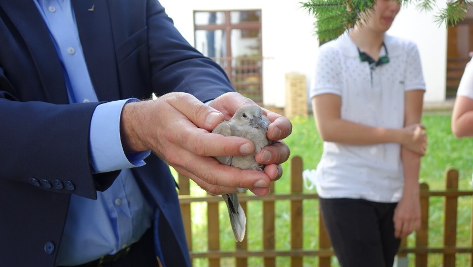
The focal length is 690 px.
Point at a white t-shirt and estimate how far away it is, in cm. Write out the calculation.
Position in the image: (370, 111)
Edge pixels: (360, 198), (385, 34)
Size in the image = √((385 − 360)² + (198 − 34)²) = 166 px
Real size ≈ 58.0 cm
Depth = focal length × real size ÷ size in the image = 690 × 58.0 ÷ 166 = 241.1 cm
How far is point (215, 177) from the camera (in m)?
1.258
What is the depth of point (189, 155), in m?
1.266
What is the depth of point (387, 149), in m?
2.426
